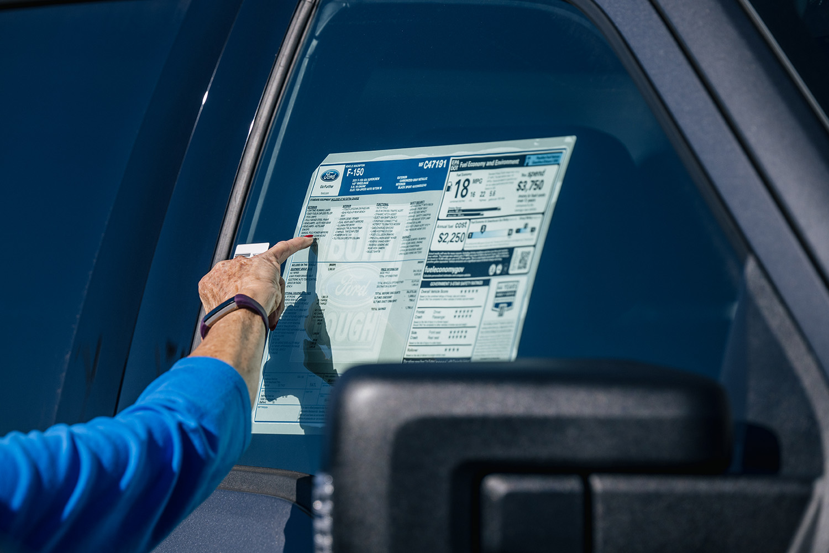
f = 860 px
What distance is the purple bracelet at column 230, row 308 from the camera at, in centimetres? The camera is 94.6 cm from the purple bracelet at column 230, row 308.
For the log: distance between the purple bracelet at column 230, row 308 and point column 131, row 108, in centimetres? About 29.9 cm.
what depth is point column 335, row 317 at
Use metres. Around 0.919 m.
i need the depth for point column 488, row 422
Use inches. Somewhere near 23.8 in.
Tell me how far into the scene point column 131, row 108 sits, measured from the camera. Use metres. Depth: 1.052 m.
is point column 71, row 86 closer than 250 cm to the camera Yes
